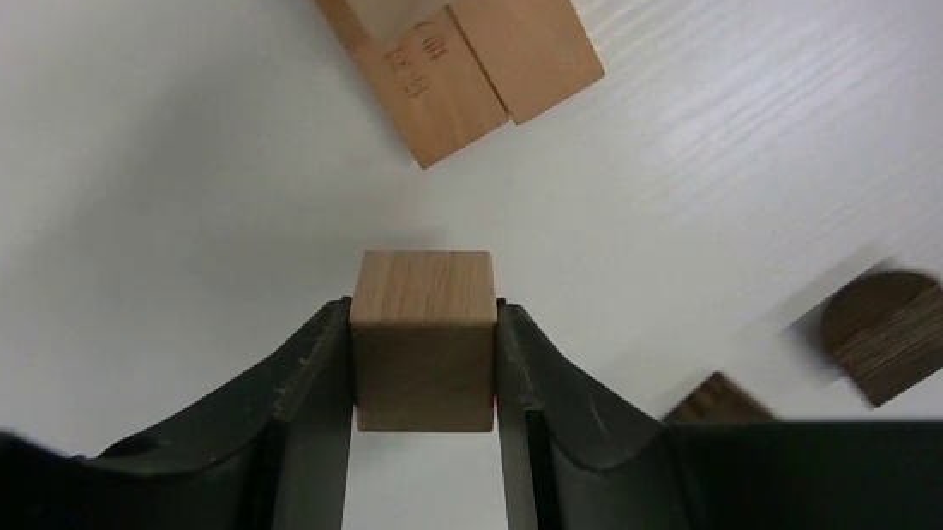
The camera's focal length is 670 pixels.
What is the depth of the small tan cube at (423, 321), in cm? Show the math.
Actual size ≈ 3.8 cm
Edge pixels: (423, 252), (423, 431)
Size in pixels = 431 - 252 = 179 px
Depth = focal length * actual size / size in pixels = 670 * 3.8 / 179 = 14.2 cm
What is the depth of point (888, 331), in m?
0.189
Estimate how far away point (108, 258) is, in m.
0.185
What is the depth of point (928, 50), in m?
0.173
